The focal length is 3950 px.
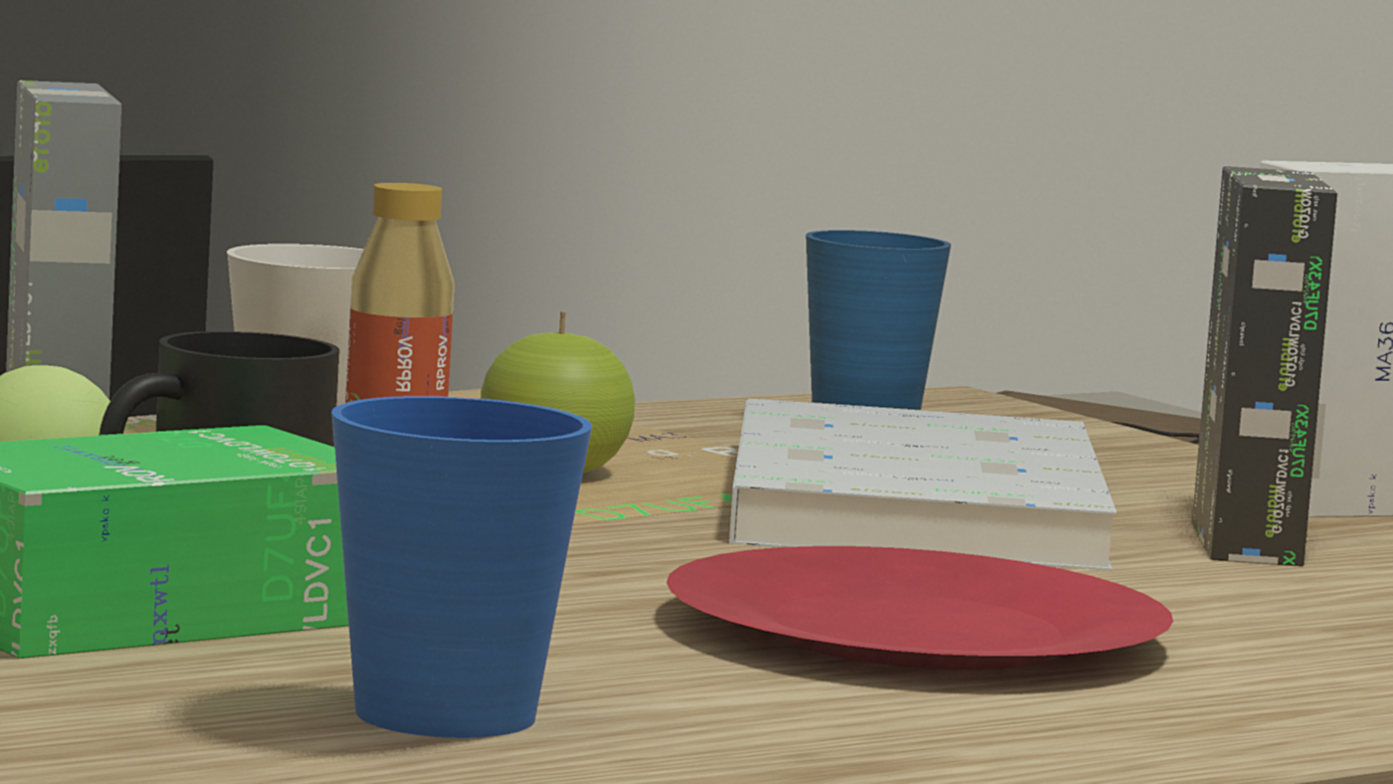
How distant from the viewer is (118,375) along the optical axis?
3518mm

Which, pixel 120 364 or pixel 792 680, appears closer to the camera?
pixel 792 680

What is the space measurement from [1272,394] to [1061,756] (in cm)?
39.7

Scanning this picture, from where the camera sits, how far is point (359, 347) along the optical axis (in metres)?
1.743

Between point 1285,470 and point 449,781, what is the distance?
56.7cm

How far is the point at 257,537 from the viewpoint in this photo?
1.454 meters

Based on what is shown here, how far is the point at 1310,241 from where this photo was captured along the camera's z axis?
1704mm

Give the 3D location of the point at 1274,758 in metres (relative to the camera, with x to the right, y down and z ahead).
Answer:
(0.201, 0.128, 1.376)

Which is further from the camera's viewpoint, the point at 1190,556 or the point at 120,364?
the point at 120,364

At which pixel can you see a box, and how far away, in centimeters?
(166, 539), 143.0 centimeters

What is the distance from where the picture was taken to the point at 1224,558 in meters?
1.727

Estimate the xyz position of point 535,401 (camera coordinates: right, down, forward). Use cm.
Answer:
(-7.3, 0.4, 179.0)

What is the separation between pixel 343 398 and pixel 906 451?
0.260m

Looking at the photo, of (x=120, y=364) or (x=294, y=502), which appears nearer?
(x=294, y=502)

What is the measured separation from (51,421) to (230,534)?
17.9cm

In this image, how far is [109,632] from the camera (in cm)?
142.2

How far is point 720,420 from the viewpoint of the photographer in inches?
79.32

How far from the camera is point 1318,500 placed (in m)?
1.848
